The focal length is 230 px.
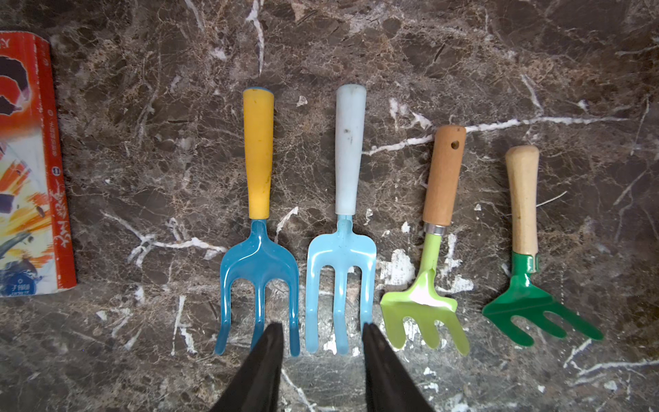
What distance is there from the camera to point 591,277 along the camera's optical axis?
226mm

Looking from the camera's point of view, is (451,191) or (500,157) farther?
(500,157)

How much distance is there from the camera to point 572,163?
8.66 inches

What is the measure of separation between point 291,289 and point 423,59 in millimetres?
231

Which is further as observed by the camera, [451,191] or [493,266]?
[493,266]

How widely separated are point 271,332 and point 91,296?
0.769ft

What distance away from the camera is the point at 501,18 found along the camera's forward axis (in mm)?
211

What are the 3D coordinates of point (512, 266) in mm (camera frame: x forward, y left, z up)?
(223, -184, -55)

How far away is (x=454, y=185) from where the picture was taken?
0.196m

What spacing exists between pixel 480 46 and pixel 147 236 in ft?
1.138

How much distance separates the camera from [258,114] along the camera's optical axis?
187 mm

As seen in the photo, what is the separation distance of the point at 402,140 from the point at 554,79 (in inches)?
5.99

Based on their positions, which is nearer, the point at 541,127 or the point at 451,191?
the point at 451,191

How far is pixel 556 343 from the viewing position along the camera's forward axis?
8.98 inches

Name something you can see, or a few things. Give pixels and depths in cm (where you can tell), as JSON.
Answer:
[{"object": "lime green rake", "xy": [428, 303], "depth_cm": 21.9}, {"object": "red-spined book", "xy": [32, 178]}, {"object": "pale blue fork", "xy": [341, 249], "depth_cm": 20.7}, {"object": "yellow-handled fork", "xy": [258, 249], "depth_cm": 20.5}, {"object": "dark green rake", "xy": [524, 299], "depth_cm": 21.7}]

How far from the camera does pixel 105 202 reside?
0.688 feet

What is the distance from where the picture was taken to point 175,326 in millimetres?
217

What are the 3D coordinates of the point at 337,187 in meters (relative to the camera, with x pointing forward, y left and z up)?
(0.199, -0.013, 0.014)
